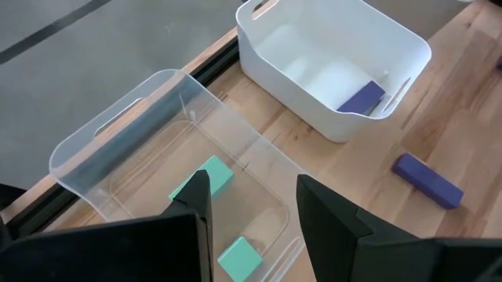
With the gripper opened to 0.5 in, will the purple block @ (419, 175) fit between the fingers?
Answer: No
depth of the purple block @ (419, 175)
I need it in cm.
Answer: Maybe 29.3 cm.
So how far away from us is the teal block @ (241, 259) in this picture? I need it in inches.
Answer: It's about 8.8 in away.
